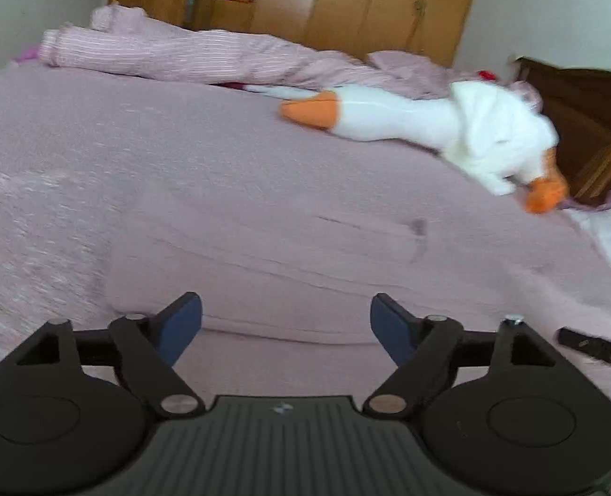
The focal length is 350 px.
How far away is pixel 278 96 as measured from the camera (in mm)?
895

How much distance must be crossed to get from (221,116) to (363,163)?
11.26 inches

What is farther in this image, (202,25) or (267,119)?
(202,25)

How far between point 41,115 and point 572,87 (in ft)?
6.69

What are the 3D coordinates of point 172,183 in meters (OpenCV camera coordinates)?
(-0.157, -0.075, 0.392)

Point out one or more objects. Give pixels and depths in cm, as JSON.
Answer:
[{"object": "bed", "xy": [26, 167], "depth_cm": 31.4}, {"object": "folded pink garment", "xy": [285, 261], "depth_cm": 33.4}]

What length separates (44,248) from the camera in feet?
0.80

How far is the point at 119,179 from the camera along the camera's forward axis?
0.36 metres

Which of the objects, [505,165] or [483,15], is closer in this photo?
[505,165]

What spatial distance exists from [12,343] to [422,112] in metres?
0.86

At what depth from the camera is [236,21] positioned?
2307 mm

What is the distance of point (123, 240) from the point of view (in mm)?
277

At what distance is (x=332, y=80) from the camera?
2.965ft

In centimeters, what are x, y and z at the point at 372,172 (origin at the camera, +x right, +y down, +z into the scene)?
(12.0, -13.3, 61.0)

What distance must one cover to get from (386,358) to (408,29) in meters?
2.84

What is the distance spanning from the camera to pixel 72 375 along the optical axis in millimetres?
61

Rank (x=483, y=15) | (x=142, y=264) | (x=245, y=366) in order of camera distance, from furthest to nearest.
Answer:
(x=483, y=15) > (x=142, y=264) > (x=245, y=366)

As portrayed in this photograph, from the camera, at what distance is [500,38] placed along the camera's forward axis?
1.88m
